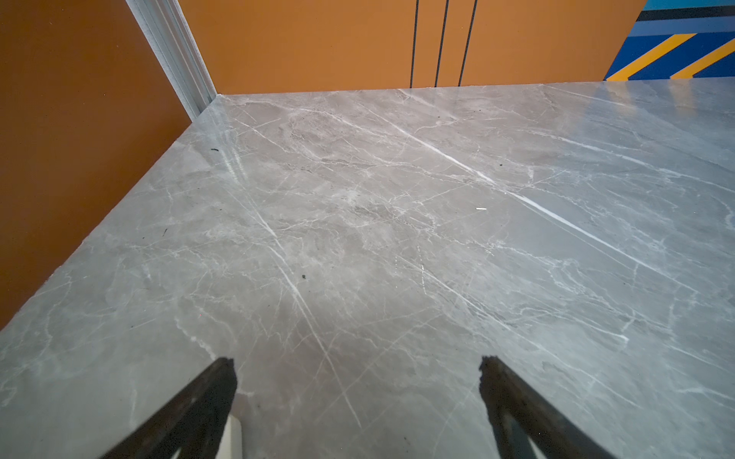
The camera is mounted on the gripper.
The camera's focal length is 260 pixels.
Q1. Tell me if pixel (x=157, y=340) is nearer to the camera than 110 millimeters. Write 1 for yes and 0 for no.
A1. 0

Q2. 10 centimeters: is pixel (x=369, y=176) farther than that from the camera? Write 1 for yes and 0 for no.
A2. 1

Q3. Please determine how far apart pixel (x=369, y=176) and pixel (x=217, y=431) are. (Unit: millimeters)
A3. 228 millimeters.

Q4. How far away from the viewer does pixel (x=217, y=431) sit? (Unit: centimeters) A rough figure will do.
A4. 8 centimeters.

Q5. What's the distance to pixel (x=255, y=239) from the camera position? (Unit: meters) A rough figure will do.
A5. 0.23 meters.

